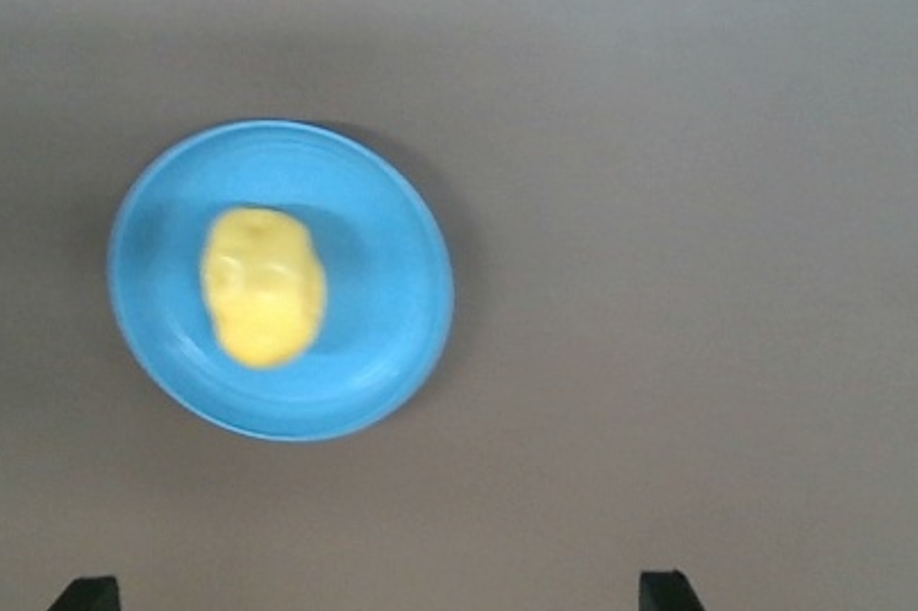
**Question:** Where should a highlight box go to cover the yellow potato, right or left?
**Answer:** Left

**Question:** If the yellow potato slid straight away from the gripper, which way would it move across this image, left or right?
**Answer:** Left

